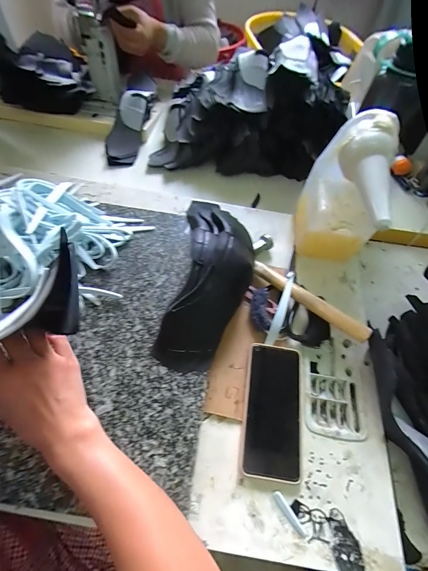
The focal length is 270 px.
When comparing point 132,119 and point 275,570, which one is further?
point 132,119

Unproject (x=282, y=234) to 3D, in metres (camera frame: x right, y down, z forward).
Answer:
(0.133, -0.098, 0.518)

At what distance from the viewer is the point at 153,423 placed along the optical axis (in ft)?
1.094

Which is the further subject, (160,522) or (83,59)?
(83,59)

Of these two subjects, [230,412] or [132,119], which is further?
[132,119]

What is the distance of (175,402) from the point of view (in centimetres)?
34.7

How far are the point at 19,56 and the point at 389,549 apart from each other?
4.030 ft

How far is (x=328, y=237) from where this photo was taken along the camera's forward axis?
0.446 m

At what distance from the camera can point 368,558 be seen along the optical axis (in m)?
0.297

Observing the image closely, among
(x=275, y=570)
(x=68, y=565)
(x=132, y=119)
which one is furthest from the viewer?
(x=132, y=119)

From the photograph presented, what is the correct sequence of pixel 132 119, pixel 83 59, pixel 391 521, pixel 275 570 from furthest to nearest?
pixel 83 59
pixel 132 119
pixel 275 570
pixel 391 521

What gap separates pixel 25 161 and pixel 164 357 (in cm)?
65.5

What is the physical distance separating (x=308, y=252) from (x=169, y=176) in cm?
36.2

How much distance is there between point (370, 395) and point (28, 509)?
442 millimetres

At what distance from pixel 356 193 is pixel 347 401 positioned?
301 mm

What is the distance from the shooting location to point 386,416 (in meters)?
0.357

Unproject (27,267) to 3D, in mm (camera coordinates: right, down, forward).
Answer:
(-274, -26, 393)

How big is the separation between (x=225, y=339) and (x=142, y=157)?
498mm

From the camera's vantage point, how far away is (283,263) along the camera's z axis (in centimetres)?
50.4

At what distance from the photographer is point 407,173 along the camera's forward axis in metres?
0.634

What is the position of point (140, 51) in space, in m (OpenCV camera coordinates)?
(-0.201, -0.643, 0.737)

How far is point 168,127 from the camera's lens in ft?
2.136

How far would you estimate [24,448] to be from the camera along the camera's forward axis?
0.310 metres
